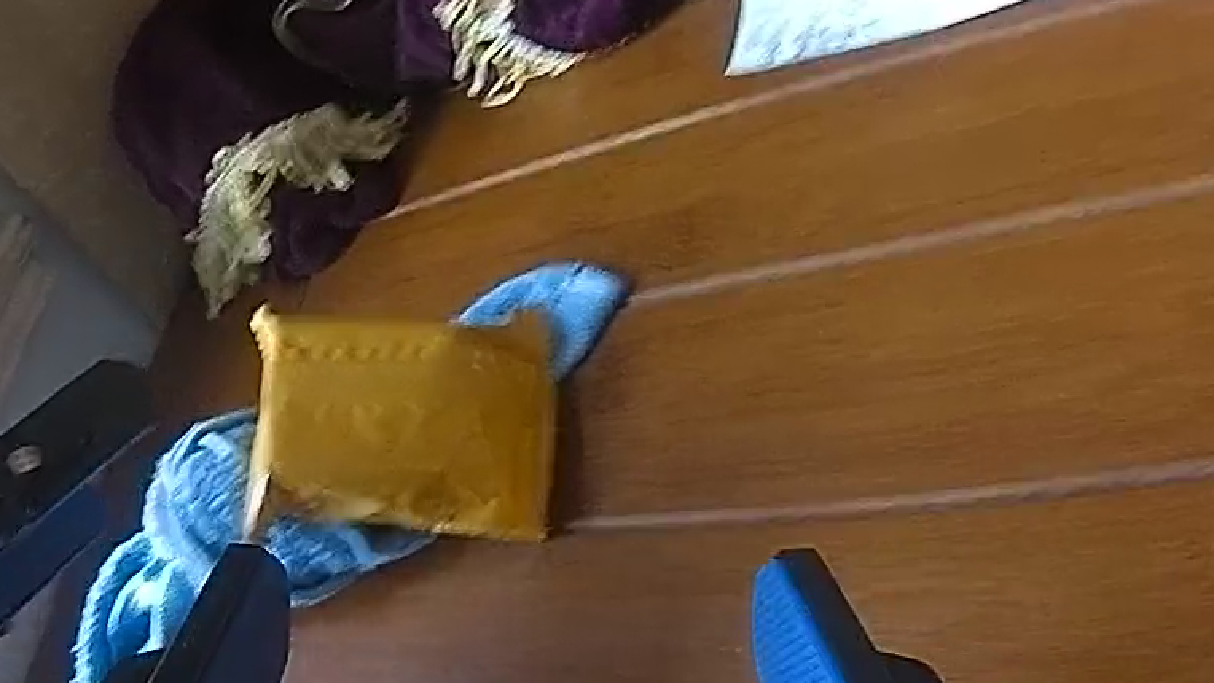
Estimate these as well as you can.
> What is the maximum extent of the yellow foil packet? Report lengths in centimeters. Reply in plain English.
I'd put the yellow foil packet at 7.2 cm.
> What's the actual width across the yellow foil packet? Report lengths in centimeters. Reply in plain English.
Best guess: 5.0 cm.
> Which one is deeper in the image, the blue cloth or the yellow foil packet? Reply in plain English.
Farther: the blue cloth
